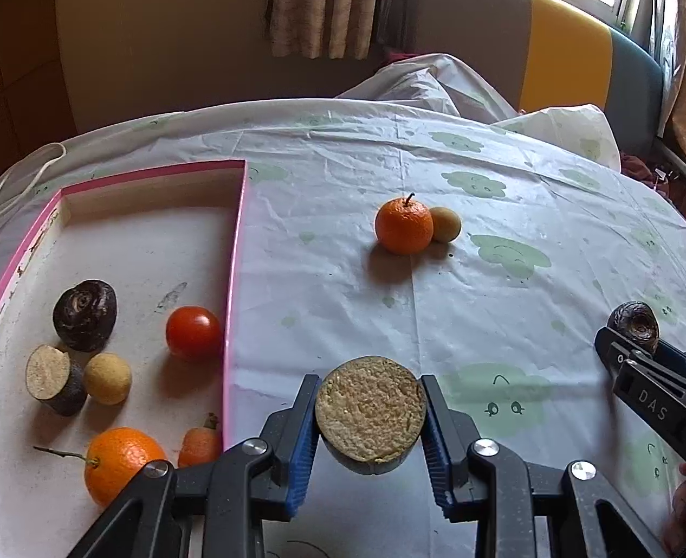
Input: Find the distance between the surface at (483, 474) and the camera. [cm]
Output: 6.6cm
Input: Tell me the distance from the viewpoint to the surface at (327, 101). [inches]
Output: 14.8in
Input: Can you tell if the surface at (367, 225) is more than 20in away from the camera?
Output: no
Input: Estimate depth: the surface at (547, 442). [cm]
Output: 13.2cm
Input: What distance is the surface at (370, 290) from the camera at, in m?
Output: 0.199m
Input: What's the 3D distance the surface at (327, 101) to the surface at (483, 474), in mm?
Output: 416mm
